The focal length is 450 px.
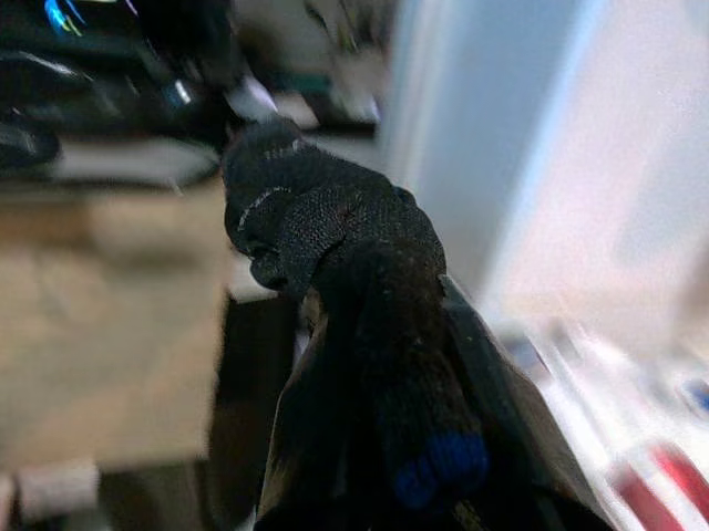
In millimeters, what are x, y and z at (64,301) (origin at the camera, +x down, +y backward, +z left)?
(37, -405, 259)

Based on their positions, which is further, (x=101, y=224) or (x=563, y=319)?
(x=101, y=224)

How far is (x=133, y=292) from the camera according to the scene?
1.368 feet

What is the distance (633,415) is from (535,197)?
11.8cm

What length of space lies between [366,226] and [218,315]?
392 mm

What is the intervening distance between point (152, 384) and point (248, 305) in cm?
13.0

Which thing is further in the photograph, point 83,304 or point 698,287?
point 83,304

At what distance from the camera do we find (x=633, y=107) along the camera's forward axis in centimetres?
23.3

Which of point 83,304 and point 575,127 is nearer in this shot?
point 575,127

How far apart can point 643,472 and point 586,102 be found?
0.562 ft

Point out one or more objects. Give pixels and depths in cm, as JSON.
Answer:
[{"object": "black knitted garment", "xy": [332, 237], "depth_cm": 8.4}]

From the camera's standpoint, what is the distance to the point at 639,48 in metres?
0.22

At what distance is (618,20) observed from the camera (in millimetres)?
208

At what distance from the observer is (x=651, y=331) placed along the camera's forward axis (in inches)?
12.73

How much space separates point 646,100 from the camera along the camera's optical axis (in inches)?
9.13

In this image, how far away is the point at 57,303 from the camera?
404mm

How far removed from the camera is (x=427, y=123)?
0.34 metres

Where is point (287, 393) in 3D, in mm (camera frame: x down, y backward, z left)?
(20, -67, 10)
